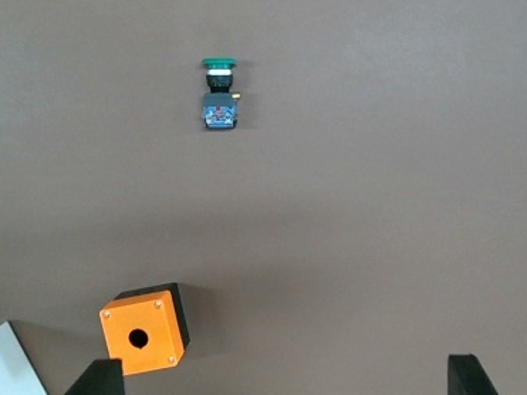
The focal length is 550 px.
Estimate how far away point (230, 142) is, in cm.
64.6
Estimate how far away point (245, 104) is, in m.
0.641
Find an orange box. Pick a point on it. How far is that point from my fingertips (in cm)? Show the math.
Where the fingertips would meet: pixel (286, 365), depth ≈ 16.4 cm
Orange box: pixel (144, 326), depth ≈ 60.1 cm
Ahead = object depth − fingertip depth = 60.1 − 16.4 = 43.7 cm
Right of the fingertips ≈ -18.5 cm
Down from the fingertips ≈ 11.6 cm
Distance = √(ahead² + right² + down²) = √(43.7² + (-18.5)² + 11.6²) = 48.9 cm
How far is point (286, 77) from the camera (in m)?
0.638
